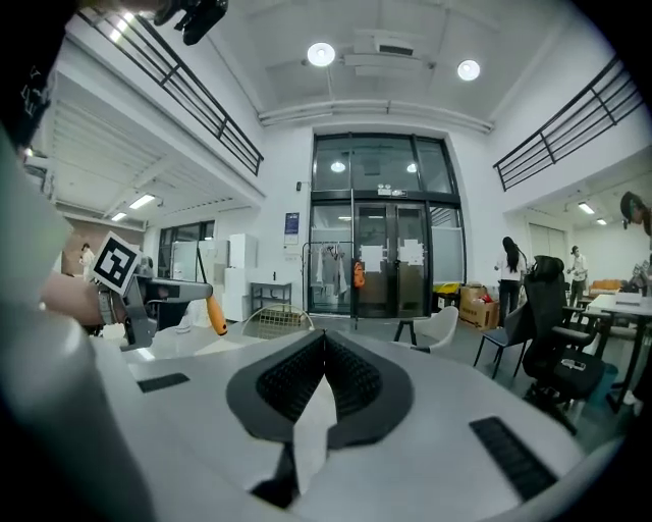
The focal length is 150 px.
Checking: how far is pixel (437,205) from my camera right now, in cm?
The depth is 290.2 centimeters.

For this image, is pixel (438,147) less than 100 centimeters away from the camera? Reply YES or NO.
NO

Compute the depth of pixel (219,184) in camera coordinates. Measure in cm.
The camera is 200.8 centimeters from pixel (219,184).

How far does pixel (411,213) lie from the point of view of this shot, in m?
Roughly 2.983 meters from the viewpoint.

